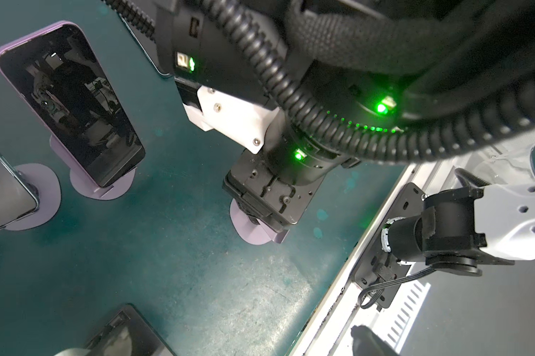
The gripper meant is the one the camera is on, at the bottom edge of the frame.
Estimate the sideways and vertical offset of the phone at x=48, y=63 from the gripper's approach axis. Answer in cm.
Left 15.8 cm; up 9.7 cm
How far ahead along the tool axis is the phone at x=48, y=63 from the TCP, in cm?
17.0 cm
